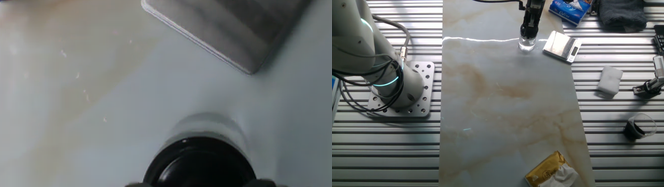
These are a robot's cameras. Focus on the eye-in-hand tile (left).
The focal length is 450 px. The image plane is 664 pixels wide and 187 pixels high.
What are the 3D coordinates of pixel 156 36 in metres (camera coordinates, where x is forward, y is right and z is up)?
(0.356, -0.008, 0.044)

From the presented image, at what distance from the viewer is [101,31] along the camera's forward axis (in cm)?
36.2

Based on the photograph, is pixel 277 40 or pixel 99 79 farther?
pixel 99 79

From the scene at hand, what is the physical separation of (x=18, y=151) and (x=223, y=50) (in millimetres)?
180

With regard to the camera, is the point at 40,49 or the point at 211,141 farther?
the point at 40,49

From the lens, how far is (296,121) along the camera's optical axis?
0.345 m

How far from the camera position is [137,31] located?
0.358 meters

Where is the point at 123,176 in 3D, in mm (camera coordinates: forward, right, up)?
(367, -33, -64)

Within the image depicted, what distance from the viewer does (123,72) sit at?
361mm

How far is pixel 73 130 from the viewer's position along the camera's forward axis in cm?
37.0

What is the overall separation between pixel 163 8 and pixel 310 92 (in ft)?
0.425

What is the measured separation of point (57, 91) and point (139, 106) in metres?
0.066

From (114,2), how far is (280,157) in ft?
0.578

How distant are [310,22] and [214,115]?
0.103 m

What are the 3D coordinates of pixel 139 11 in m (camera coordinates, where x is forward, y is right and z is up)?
(0.357, -0.021, 0.064)

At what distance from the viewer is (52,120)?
371mm

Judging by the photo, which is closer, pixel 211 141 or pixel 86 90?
pixel 211 141

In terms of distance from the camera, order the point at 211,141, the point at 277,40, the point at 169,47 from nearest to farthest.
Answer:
the point at 211,141 → the point at 277,40 → the point at 169,47

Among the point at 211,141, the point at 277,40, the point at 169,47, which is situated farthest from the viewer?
the point at 169,47

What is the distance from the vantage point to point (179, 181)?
22.2 cm

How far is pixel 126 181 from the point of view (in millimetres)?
366

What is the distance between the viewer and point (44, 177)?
1.231 ft

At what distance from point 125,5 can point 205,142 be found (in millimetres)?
163
